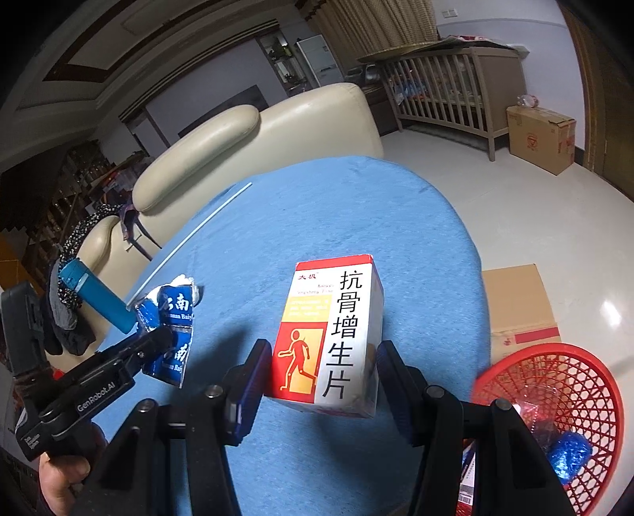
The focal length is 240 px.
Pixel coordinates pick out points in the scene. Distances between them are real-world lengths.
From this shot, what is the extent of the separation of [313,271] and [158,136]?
199.02 inches

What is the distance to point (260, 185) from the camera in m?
0.625

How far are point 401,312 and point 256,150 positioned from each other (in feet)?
2.276

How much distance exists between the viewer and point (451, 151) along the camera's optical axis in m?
1.541

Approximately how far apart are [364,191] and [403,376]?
1.145 feet

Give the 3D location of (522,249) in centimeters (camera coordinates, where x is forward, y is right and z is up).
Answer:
(80.5, 89.7, 13.3)

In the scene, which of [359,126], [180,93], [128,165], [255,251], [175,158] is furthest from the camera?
[180,93]

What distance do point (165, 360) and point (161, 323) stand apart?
0.109 ft

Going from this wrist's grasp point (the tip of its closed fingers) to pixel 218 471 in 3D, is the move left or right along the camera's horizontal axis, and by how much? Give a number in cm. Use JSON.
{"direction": "left", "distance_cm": 2.5}

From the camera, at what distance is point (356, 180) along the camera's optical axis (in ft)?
1.372

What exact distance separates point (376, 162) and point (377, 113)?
2.278m

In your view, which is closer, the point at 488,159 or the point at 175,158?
the point at 175,158

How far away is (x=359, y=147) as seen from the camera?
0.751m

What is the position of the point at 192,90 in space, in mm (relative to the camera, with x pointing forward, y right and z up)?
(2947, -2319, 3412)

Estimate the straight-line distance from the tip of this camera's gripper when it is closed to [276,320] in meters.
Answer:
0.149

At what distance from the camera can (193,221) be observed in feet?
2.261

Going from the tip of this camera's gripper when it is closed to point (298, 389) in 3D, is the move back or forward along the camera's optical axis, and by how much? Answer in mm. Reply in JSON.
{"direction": "back", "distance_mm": 29}

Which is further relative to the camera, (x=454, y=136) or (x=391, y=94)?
(x=391, y=94)

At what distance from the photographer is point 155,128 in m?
3.087

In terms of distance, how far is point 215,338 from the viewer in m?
0.291

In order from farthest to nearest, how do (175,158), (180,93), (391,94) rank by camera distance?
(180,93) > (391,94) > (175,158)

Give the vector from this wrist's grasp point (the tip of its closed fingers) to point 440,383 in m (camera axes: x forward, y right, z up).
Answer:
(0.028, 0.090, -0.043)

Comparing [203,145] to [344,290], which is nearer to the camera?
[344,290]

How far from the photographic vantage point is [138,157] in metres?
2.821

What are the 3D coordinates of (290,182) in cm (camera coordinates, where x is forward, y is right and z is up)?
(54.2, -7.2, 22.8)

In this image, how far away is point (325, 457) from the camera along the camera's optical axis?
152 millimetres

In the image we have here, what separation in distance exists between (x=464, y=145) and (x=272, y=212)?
75.94 inches
